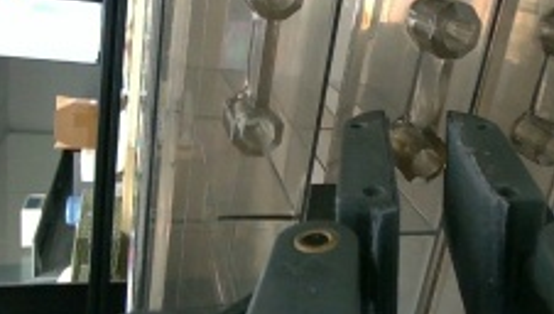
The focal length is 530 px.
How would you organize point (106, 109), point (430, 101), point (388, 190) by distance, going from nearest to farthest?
point (388, 190), point (430, 101), point (106, 109)

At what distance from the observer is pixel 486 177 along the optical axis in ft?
0.242

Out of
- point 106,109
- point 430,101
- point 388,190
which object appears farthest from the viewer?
point 106,109

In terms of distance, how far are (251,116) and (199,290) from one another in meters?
0.036

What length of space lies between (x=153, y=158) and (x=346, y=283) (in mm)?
43

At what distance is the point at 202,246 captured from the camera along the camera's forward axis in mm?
101

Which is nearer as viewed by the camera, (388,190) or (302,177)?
(388,190)

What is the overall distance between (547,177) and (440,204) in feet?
0.118

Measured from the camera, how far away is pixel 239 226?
0.101m

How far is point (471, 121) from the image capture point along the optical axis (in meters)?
0.090

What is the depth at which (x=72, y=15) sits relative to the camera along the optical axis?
2.521m

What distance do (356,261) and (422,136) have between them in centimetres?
4.0

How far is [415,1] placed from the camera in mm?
90

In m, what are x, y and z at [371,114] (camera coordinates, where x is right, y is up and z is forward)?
(0.017, 0.008, 0.096)

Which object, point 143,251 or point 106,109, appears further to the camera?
point 106,109

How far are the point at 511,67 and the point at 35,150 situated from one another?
10.973ft

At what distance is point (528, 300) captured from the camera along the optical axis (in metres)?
0.068

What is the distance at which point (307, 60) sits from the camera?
0.295 feet

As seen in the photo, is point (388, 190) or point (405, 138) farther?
point (405, 138)

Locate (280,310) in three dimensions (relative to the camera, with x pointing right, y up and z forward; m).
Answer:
(0.001, -0.016, 0.059)

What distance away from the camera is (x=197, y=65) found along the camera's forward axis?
87 mm

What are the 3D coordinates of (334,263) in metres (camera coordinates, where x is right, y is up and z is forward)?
(0.007, -0.013, 0.064)

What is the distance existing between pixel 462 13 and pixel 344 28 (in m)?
0.021
